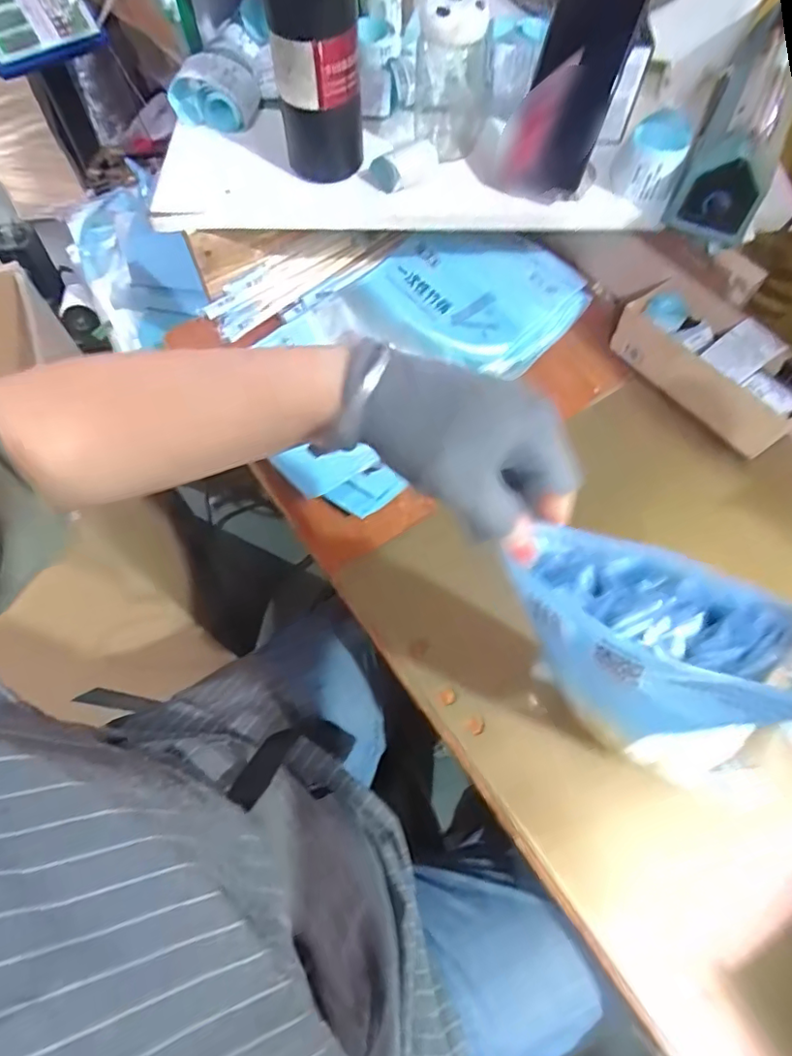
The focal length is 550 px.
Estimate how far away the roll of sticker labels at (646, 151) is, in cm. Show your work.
Edge pixels: (678, 109), (632, 203)
Physical size ~ 10.8 cm
Size in pixels = sqrt((678 - 632)**2 + (203 - 109)**2) = 105 px
Distance from the camera = focal length * physical size / size in pixels = 550 * 10.8 / 105 = 56.6 cm
